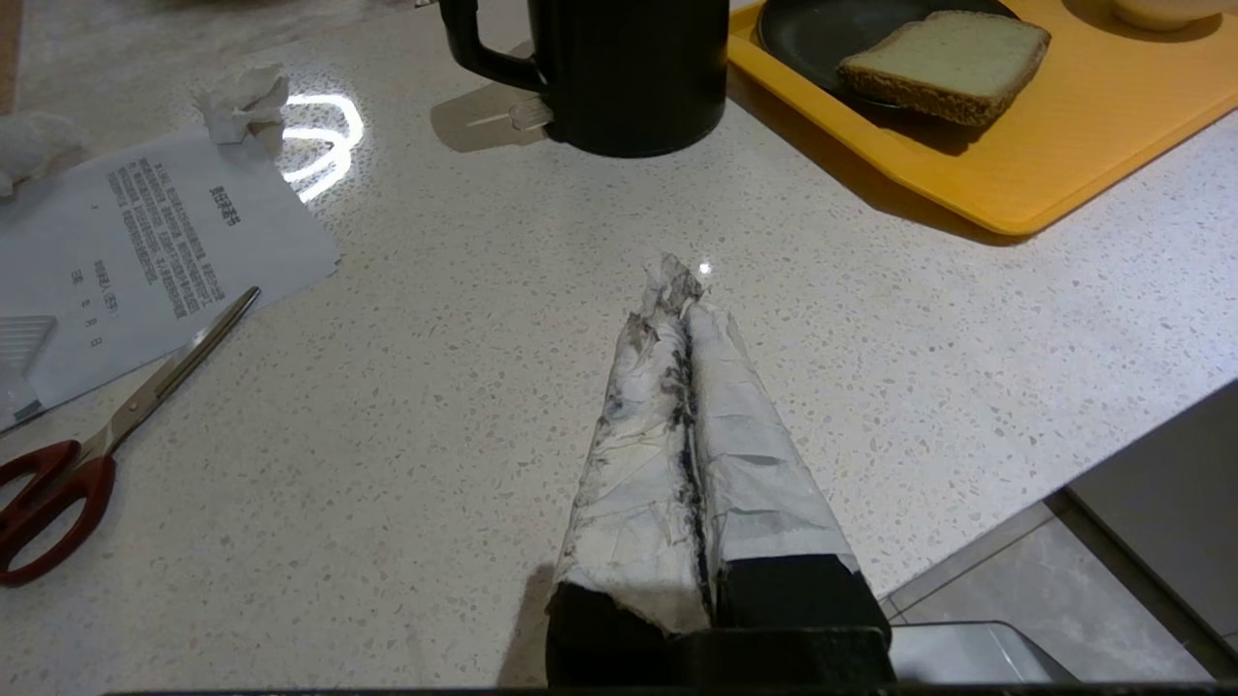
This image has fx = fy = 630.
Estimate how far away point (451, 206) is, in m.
0.44
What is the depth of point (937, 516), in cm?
28.4
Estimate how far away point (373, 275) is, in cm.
40.3
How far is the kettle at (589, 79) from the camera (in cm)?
43.2
